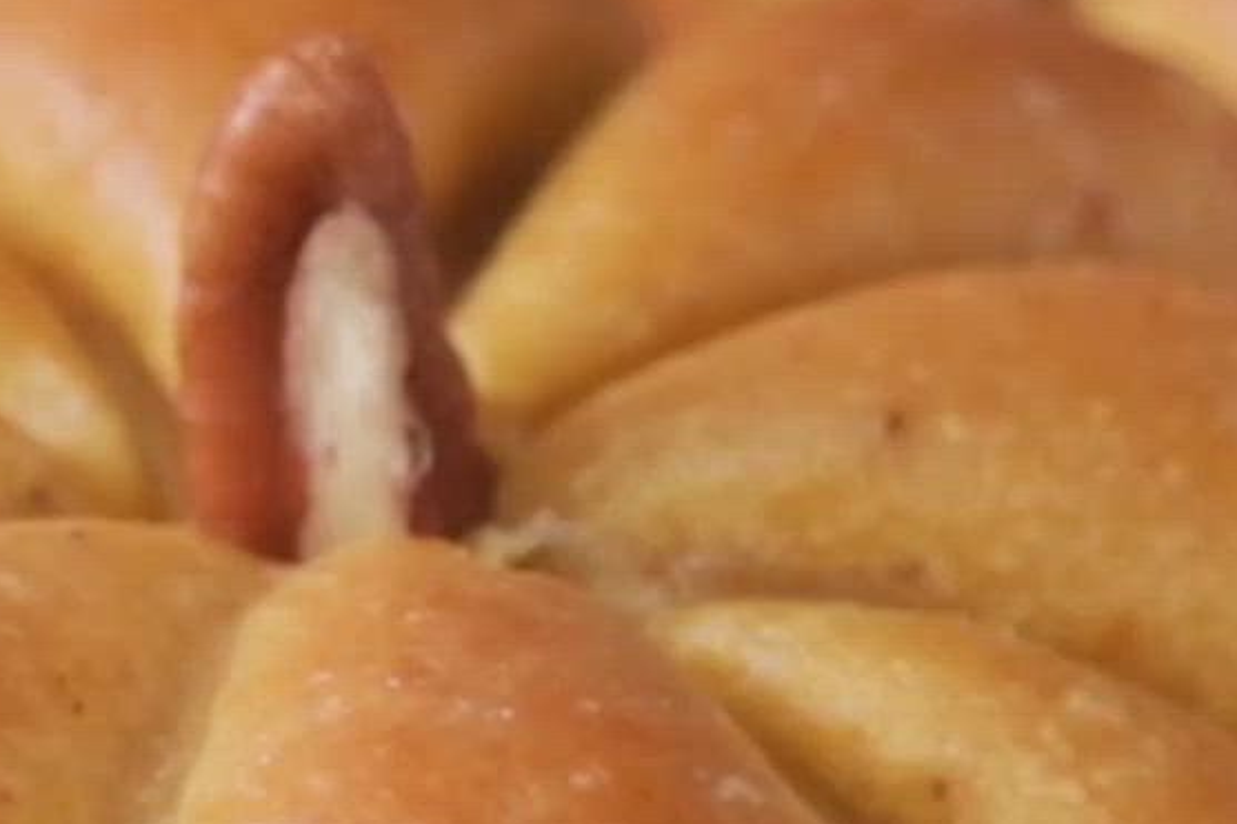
What depth does the camera see the pecan half stem near (320,325) at?
[A] 20 inches [B] 72 inches [C] 10 inches [D] 38 inches
Answer: [C]
